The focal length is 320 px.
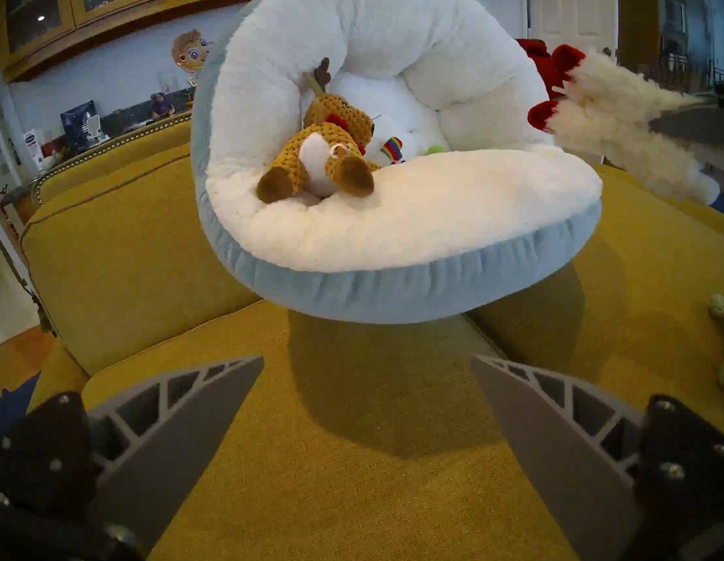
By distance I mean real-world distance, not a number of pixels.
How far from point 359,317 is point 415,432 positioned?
127mm

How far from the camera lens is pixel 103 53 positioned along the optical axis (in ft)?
4.017

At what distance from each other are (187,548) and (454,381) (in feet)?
0.941

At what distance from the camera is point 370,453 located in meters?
0.271

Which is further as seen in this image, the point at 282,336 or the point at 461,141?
the point at 461,141

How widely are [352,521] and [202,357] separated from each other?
281 mm

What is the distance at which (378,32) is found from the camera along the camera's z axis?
0.338 meters

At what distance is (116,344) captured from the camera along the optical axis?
0.477 metres

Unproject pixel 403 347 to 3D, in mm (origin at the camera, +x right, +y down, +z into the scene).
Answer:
(48, 76, 359)

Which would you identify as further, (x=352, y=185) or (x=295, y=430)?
(x=295, y=430)

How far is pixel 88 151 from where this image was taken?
0.588m

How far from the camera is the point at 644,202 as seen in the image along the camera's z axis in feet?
1.775

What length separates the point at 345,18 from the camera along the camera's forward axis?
30.6 cm

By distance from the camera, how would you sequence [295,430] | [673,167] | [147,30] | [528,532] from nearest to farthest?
[673,167], [528,532], [295,430], [147,30]

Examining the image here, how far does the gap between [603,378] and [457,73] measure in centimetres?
43.1

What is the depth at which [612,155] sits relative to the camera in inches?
8.24

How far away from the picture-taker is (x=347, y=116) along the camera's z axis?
0.986ft

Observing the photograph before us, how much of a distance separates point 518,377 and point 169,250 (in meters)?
0.525

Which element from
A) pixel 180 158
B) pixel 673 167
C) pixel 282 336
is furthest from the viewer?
pixel 180 158

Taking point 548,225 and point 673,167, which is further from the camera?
point 548,225

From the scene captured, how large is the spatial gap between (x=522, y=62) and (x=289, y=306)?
474 mm

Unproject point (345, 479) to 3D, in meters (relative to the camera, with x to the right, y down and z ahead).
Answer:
(-0.014, 0.168, 0.256)

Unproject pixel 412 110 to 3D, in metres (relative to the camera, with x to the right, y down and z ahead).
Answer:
(0.083, -0.277, 0.496)
